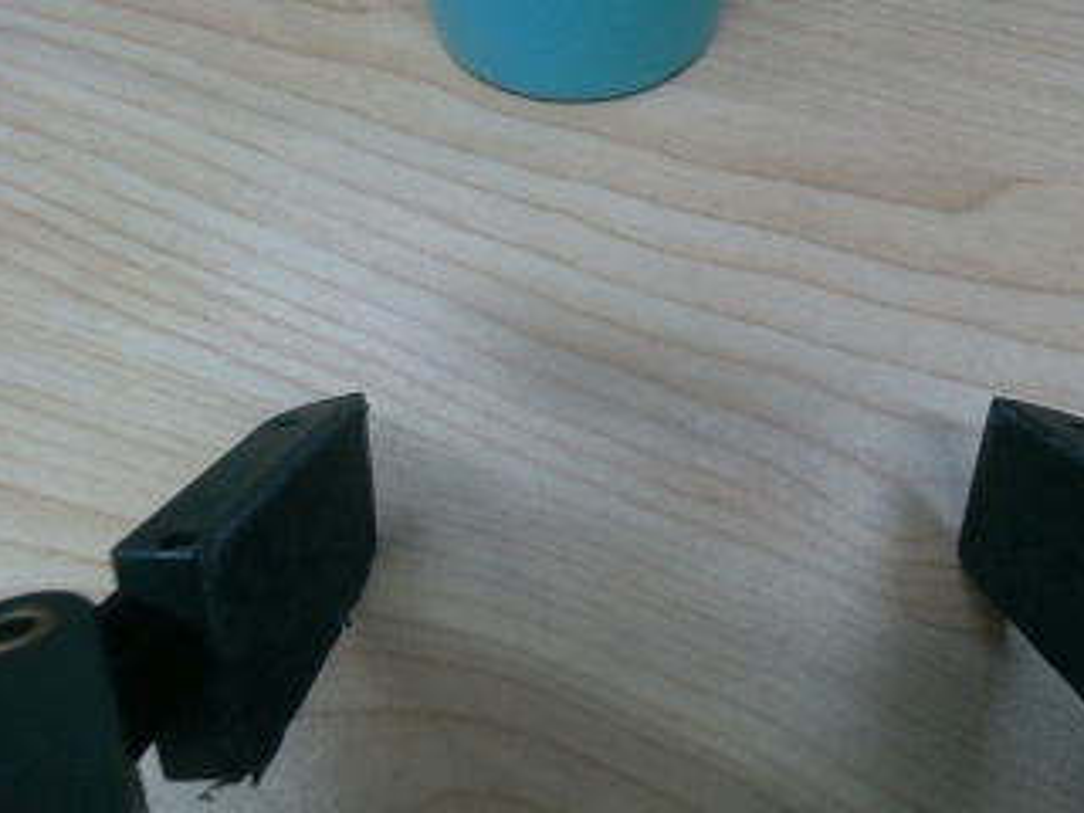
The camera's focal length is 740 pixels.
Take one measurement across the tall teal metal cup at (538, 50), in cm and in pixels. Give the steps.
Real size ≈ 5.0 cm
Edges: (448, 50), (702, 50)
Size in pixels = 702 − 448 = 254 px
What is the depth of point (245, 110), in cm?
14.3
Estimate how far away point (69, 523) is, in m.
0.105
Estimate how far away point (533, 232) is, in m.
0.128
